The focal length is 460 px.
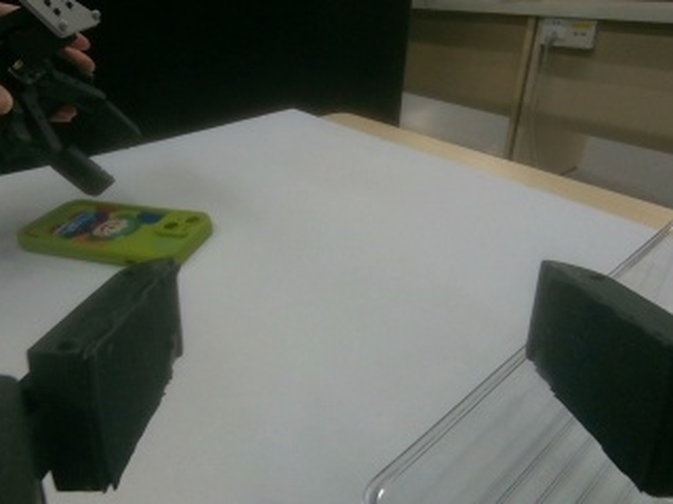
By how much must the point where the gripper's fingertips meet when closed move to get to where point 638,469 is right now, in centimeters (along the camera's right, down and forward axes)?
(4.5, 2.8, -3.8)

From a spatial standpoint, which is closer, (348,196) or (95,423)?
(95,423)

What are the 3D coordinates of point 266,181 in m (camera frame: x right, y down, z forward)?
(-0.073, -0.073, 0.470)

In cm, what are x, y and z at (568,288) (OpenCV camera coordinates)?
(4.5, 0.7, 9.0)

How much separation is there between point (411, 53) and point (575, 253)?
6.172ft

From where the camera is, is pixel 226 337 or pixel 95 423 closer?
pixel 95 423

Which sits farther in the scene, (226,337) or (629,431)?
(226,337)

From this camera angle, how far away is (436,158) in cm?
51.5

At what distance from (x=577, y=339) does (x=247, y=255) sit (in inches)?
11.31

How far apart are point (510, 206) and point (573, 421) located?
0.757 ft

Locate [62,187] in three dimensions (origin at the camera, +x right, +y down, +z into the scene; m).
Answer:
(-0.286, -0.067, 0.460)

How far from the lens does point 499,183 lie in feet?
1.50

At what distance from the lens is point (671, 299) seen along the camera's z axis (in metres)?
0.29

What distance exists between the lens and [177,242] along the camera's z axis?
1.139 feet

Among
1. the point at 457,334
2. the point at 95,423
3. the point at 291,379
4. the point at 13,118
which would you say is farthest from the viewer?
the point at 13,118

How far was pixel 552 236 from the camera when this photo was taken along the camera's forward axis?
37.2 cm

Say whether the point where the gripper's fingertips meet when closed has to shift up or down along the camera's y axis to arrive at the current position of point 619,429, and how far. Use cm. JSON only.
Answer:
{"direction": "down", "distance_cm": 2.3}

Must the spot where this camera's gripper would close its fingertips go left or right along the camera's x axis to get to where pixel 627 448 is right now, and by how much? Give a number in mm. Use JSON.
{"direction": "right", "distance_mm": 44}

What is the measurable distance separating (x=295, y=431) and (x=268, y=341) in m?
0.07

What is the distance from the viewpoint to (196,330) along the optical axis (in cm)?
27.8

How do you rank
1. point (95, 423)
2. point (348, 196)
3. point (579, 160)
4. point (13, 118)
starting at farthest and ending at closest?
point (579, 160) → point (348, 196) → point (13, 118) → point (95, 423)

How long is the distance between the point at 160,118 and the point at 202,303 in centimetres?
74.9

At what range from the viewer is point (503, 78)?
174.4 cm

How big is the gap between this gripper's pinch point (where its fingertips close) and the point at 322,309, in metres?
0.19

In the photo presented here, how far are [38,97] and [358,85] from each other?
3.654 ft

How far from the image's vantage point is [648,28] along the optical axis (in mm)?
1361

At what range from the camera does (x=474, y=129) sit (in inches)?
93.79
